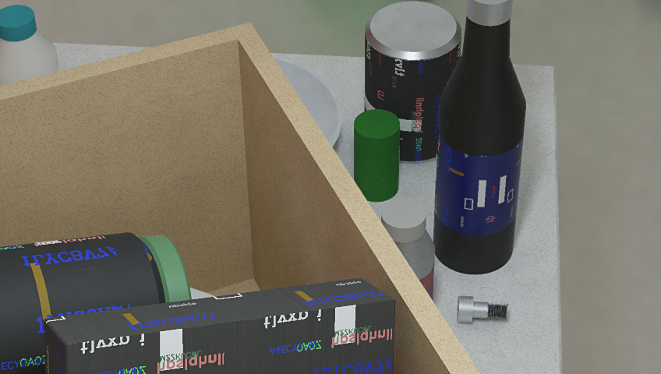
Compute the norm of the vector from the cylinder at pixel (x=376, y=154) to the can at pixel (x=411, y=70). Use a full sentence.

The straight-line distance between the cylinder at pixel (x=376, y=154) and the can at pixel (x=411, y=70) is 0.07 metres.

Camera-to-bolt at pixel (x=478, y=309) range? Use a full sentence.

The distance from the camera to the bolt at pixel (x=478, y=309) comes out to 1.09 metres.

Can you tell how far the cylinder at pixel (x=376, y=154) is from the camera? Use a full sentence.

Relative to the camera, the cylinder at pixel (x=376, y=154) sits at a depth of 1.16 metres.

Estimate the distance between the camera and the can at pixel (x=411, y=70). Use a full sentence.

From the viewpoint of this photo, the can at pixel (x=411, y=70) is 1.16 metres away.

